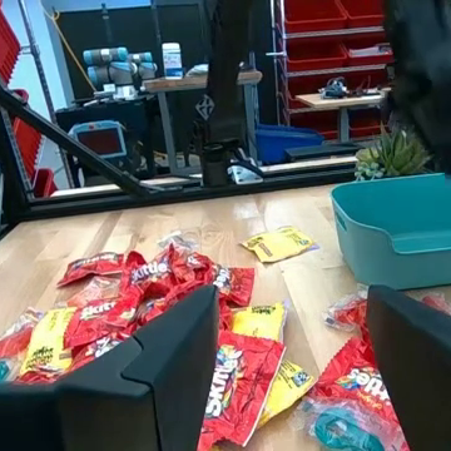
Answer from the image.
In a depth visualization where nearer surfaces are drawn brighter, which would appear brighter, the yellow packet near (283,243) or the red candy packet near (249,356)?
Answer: The red candy packet.
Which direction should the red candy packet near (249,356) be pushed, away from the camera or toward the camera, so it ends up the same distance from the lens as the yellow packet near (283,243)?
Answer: Away from the camera.
